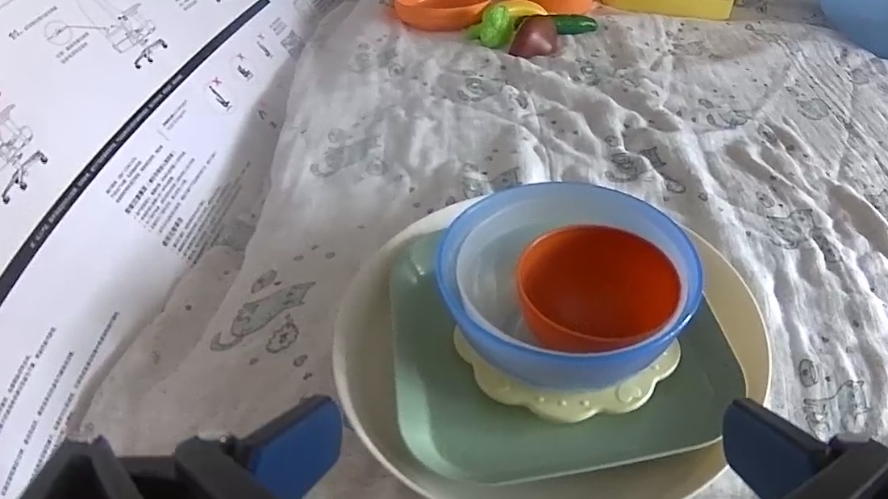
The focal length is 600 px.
In the photo, the orange bowl @ (597, 286) appears, relative to the cream round plate @ (360, 382), more to the right.
The pale yellow scalloped dish @ (564, 401), as compared with the cream round plate @ (360, 382), is found further to the right in the image.
Looking at the image, the orange bowl @ (597, 286) is positioned relative to the pale yellow scalloped dish @ (564, 401) in this vertical direction: up.
the on-screen vertical direction for getting the pale yellow scalloped dish @ (564, 401) to the blue bowl @ (489, 319) is up
